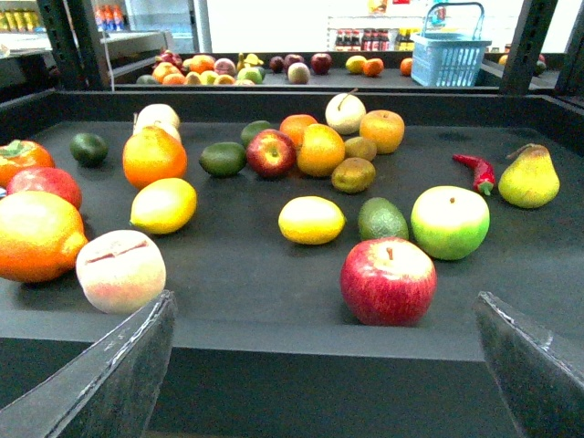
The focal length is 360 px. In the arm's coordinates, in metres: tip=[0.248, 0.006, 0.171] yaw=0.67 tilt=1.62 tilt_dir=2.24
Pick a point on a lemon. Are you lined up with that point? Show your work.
Lemon: at (311, 219)
Spot straight below the gripper: below the picture
Offset right in the picture ≈ 0.009 m
Offset up in the picture ≈ 0.313 m
Picture right, in the arm's axes = (cos(yaw), sin(yaw)) = (cos(0.67), sin(0.67)) = (0.784, 0.621)
Picture up, in the arm's axes = (-sin(yaw), cos(yaw)) = (-0.621, 0.784)
Move = offset right × picture right + offset up × picture up = 0.009 × (0.784, 0.621) + 0.313 × (-0.621, 0.784) = (-0.187, 0.251) m
Goal = tip + move = (0.248, 0.006) + (-0.187, 0.251) = (0.061, 0.257) m
Length of the move = √((-0.187)² + 0.251²) = 0.313 m
Lined up (within 0.02 m)? 0.313 ≥ 0.02, so no
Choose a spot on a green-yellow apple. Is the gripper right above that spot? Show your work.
Green-yellow apple: at (451, 218)
Spot straight below the gripper: below the picture
Offset right in the picture ≈ 0.161 m
Offset up in the picture ≈ 0.278 m
Picture right, in the arm's axes = (cos(yaw), sin(yaw)) = (cos(0.67), sin(0.67)) = (0.784, 0.621)
Picture up, in the arm's axes = (-sin(yaw), cos(yaw)) = (-0.621, 0.784)
Move = offset right × picture right + offset up × picture up = 0.161 × (0.784, 0.621) + 0.278 × (-0.621, 0.784) = (-0.046, 0.318) m
Goal = tip + move = (0.248, 0.006) + (-0.046, 0.318) = (0.202, 0.324) m
Length of the move = √((-0.046)² + 0.318²) = 0.321 m
Lined up (within 0.02 m)? 0.321 ≥ 0.02, so no
